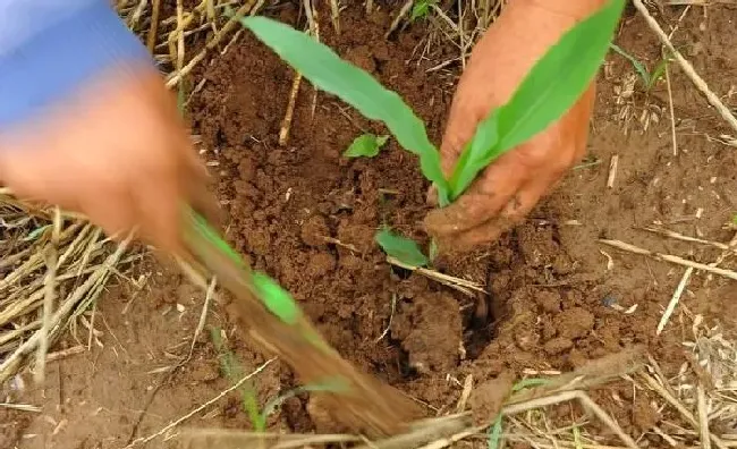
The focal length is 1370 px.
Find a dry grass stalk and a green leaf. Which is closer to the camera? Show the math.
Dry grass stalk: at (442, 278), depth ≈ 100.8 cm
Green leaf: at (352, 91), depth ≈ 77.5 cm
Comparison: 77.5 < 100.8
Closer: green leaf
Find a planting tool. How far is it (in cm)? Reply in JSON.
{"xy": [298, 337], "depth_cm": 85.8}
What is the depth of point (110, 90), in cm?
78.7
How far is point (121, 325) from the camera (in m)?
1.03
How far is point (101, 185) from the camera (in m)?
0.77
